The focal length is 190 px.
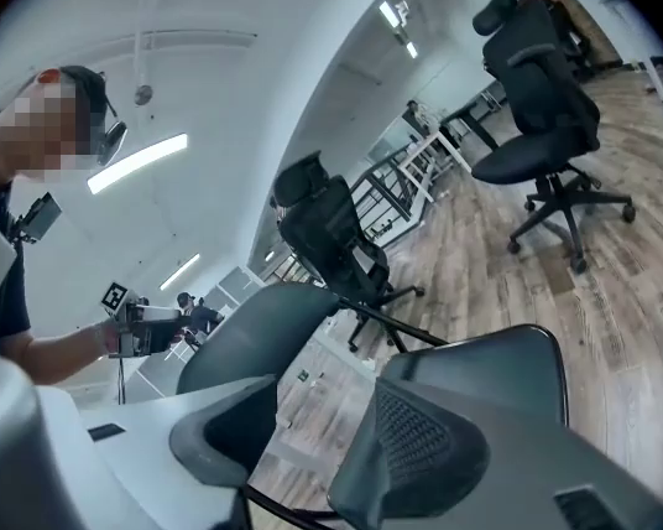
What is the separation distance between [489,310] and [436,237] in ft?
3.80

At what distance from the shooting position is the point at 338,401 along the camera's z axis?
3.461 ft

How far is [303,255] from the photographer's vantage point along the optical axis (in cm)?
92.6

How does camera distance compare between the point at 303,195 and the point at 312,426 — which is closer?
the point at 303,195

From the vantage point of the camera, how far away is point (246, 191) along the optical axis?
357.9 cm

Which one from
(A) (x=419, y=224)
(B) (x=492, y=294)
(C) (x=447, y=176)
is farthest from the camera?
(C) (x=447, y=176)

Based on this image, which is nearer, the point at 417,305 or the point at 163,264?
the point at 417,305

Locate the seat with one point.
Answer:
(505,348)

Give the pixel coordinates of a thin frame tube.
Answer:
[293,521]

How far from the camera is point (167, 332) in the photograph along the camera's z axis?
30.1 cm

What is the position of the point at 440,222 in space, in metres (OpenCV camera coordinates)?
(1.183, -0.481, 1.886)

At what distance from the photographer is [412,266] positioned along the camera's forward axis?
1683mm

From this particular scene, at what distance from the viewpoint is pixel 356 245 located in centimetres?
105.9

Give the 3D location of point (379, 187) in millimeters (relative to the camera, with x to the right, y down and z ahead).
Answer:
(653, -1067, 2490)

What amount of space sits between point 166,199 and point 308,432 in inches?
165.28

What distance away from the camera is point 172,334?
1.039 ft

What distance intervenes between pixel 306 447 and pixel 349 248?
1.28 m

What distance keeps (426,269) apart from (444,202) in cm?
136.2

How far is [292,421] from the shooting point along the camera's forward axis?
3.920 ft
